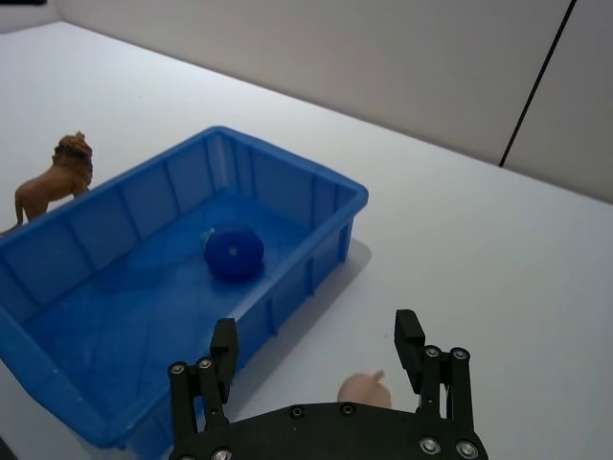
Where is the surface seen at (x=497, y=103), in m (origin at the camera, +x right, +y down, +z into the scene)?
(0.223, -0.147, 0.432)

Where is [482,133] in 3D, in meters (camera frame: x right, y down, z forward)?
(0.218, -0.119, 0.461)

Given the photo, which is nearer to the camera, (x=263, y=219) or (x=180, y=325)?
(x=180, y=325)

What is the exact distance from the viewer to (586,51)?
360 millimetres

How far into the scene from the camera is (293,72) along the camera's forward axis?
577 millimetres

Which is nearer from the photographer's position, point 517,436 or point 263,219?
point 517,436

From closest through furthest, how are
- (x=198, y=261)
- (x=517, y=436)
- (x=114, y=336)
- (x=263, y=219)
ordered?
(x=517, y=436), (x=114, y=336), (x=198, y=261), (x=263, y=219)

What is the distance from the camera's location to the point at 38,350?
0.666ft

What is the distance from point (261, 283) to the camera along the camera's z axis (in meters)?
0.234

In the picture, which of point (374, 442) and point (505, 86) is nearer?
point (374, 442)

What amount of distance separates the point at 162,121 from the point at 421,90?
355mm

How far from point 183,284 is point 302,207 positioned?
0.412 ft

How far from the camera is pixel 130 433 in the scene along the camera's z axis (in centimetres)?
17.1

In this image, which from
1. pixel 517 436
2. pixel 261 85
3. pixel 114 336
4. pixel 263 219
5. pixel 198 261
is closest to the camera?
pixel 517 436

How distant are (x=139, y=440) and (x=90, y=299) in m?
0.146

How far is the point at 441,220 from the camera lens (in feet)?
1.266

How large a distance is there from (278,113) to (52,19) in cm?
66.0

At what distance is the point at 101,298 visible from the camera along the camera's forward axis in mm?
302

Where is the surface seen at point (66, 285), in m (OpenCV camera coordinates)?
(-0.192, 0.044, 0.302)

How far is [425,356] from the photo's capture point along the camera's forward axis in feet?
0.491

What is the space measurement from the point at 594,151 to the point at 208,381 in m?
0.457

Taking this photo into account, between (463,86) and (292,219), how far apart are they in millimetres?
266

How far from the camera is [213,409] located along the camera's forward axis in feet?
0.420
